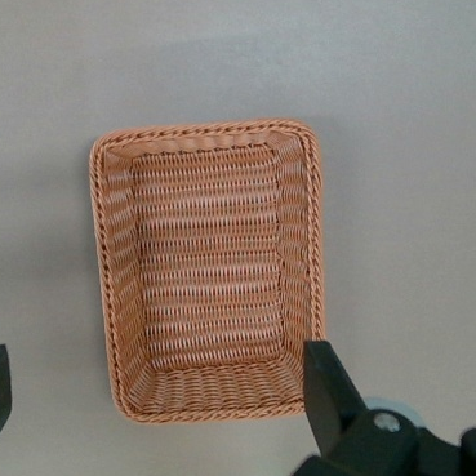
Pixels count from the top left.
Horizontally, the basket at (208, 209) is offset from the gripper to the right.
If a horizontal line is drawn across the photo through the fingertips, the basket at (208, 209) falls above it.
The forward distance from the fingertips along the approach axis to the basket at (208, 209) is 42.8 centimetres.
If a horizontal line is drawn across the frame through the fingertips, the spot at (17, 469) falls below it.
